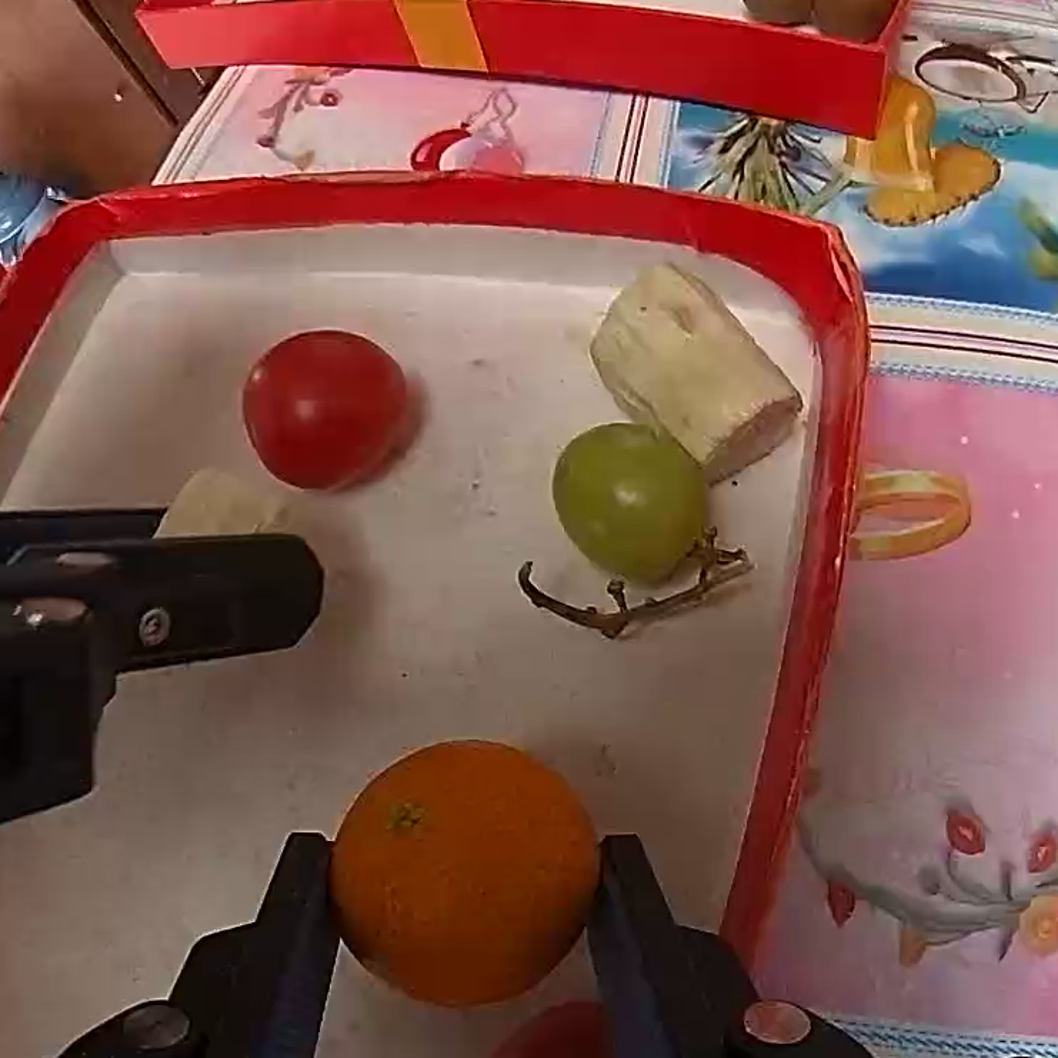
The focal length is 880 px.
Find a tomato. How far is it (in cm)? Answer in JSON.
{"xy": [327, 400], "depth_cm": 16.0}
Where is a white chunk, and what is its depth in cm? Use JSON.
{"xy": [676, 356], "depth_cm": 14.4}
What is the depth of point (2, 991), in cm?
16.5
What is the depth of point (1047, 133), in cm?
17.0
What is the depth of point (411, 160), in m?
0.227
